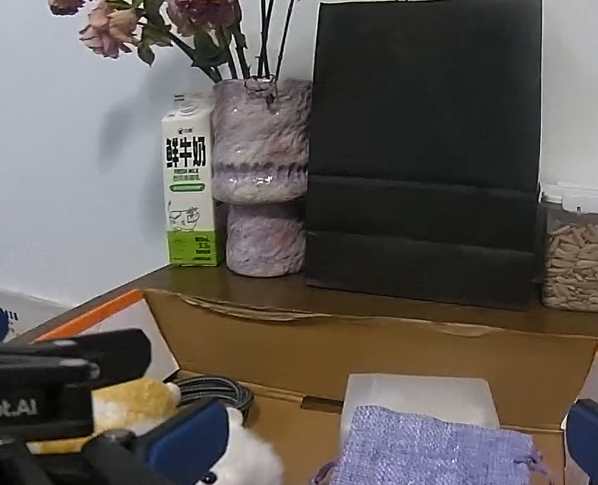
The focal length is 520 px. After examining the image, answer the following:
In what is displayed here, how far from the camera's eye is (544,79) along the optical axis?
1.798 ft

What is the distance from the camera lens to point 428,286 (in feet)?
1.787

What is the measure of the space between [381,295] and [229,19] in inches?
13.87

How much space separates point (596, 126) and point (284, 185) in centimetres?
37.9

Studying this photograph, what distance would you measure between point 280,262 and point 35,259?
704 millimetres

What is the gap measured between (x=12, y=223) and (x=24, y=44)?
396mm

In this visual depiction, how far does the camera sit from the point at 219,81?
2.069 ft

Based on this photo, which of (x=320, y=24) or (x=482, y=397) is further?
(x=320, y=24)

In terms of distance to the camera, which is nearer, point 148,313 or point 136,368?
point 136,368

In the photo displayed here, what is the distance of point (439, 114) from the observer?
51.0cm

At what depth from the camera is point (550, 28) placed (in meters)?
0.530

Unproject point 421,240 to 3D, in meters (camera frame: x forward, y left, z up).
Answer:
(0.541, -0.130, 0.002)

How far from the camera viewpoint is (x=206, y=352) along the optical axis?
1.244ft

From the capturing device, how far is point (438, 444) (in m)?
0.226

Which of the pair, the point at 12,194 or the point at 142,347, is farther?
the point at 12,194

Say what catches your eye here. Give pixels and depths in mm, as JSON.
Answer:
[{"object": "lilac woven pouch", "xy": [434, 474], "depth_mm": 213}, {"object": "white fluffy toy", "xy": [249, 463], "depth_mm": 193}]

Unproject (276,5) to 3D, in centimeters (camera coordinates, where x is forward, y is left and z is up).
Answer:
(62.8, 4.0, 30.7)

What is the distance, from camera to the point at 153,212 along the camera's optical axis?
85.9cm
